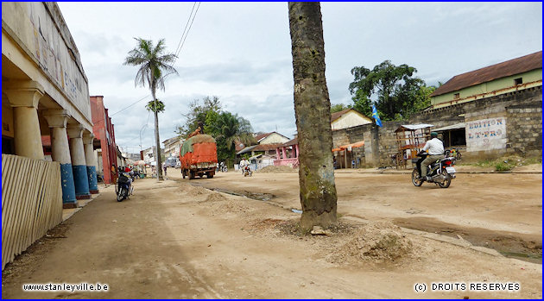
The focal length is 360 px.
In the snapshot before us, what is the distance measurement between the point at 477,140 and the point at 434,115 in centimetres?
448

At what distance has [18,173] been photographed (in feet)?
16.9

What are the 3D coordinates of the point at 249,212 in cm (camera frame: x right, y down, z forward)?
(-51, 139, 802)

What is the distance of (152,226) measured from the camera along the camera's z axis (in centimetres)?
708

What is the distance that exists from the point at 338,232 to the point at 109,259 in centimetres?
321

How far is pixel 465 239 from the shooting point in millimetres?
5047

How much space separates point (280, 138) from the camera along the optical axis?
61.3m

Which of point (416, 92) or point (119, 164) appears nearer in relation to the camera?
point (416, 92)

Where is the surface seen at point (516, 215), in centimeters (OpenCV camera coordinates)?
(422, 112, 616)

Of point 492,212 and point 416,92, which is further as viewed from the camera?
point 416,92

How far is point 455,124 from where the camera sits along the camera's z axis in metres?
21.8

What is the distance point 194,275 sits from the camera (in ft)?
12.5

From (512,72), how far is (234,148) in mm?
33381

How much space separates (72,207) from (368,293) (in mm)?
10483

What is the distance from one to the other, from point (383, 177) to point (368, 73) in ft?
88.7

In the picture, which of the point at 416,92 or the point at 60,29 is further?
the point at 416,92

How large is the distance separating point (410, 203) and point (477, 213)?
69.6 inches

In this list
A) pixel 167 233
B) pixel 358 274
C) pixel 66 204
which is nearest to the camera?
pixel 358 274

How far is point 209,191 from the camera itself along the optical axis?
41.6ft

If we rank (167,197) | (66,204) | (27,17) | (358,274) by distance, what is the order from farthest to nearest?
(167,197), (66,204), (27,17), (358,274)

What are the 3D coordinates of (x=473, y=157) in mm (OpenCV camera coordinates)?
(10926, 374, 19375)

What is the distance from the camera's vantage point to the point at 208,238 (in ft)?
18.9

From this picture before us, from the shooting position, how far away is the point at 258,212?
7.98 m
